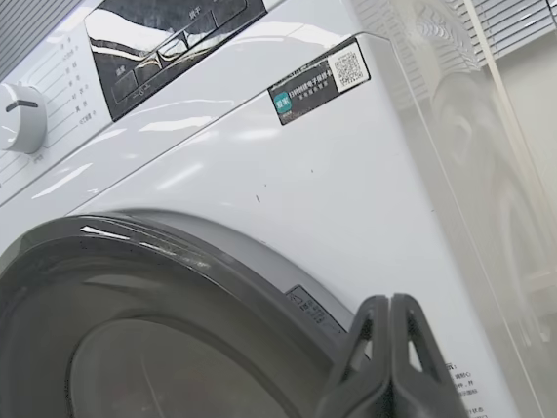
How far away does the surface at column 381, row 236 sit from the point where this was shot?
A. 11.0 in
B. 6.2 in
A
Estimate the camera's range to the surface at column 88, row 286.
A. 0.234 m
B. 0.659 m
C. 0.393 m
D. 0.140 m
C
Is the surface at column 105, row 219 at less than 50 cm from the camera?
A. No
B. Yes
B
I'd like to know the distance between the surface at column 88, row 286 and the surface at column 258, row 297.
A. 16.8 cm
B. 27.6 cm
A
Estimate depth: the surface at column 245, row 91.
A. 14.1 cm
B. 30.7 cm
B
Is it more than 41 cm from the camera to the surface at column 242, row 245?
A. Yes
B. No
B
